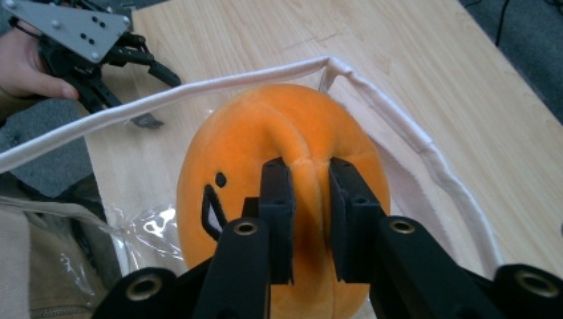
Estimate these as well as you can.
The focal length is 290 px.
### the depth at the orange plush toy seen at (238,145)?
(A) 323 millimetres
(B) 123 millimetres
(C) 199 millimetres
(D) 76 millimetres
B

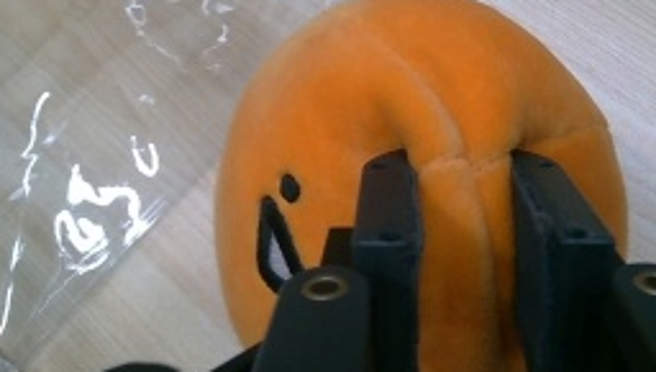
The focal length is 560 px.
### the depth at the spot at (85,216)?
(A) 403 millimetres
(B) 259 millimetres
B

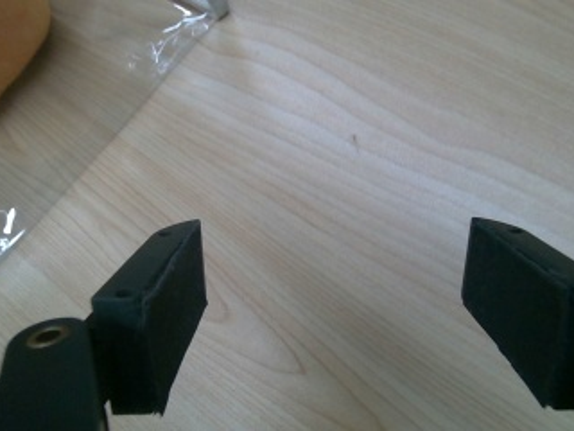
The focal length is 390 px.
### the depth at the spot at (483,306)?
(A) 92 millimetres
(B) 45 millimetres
A

